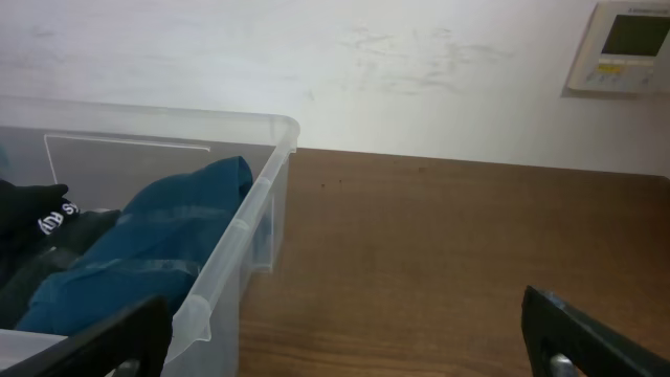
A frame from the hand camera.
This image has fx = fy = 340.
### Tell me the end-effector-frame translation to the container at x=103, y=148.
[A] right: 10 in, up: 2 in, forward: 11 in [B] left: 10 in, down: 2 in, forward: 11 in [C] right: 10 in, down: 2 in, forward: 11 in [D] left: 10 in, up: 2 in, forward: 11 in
[B] left: 10 in, down: 2 in, forward: 11 in

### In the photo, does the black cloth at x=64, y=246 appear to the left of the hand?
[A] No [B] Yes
[B] Yes

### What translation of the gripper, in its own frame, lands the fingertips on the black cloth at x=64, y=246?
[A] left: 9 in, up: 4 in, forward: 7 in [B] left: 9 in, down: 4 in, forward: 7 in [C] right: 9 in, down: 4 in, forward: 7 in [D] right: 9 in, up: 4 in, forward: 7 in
[B] left: 9 in, down: 4 in, forward: 7 in

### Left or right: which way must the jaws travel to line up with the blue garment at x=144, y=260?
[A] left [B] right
[A] left

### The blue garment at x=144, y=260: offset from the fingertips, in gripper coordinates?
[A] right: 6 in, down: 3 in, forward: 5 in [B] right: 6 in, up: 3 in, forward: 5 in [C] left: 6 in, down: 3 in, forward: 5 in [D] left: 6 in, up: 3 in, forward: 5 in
[C] left: 6 in, down: 3 in, forward: 5 in

